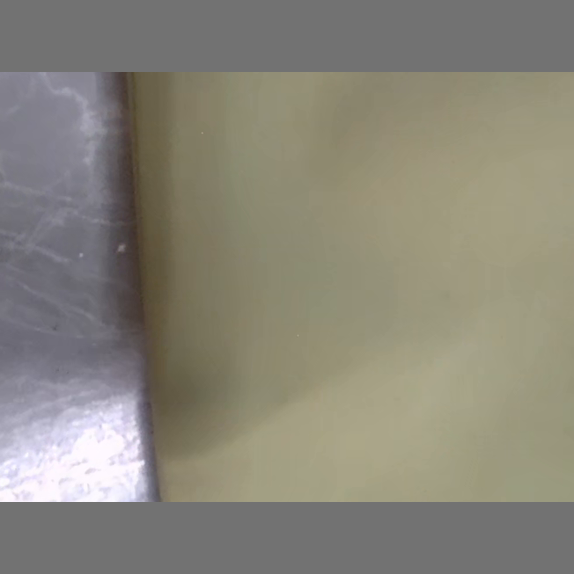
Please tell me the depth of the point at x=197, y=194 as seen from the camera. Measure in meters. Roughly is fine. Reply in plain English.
It's about 0.12 m away.
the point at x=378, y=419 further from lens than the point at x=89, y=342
Yep.
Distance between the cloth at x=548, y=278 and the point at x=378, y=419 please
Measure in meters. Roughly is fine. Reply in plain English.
About 0.05 m.
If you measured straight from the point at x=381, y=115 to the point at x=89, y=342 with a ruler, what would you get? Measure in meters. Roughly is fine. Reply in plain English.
The distance is about 0.07 m.
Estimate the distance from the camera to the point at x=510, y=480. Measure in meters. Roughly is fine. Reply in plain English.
0.16 m from the camera.
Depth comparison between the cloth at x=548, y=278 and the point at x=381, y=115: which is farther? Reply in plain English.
The cloth at x=548, y=278 is the more distant one.
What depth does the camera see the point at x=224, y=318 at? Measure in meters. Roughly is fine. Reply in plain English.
I'd estimate 0.13 m.
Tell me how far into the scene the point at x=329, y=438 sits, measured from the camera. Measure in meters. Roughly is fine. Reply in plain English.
That's 0.15 m.
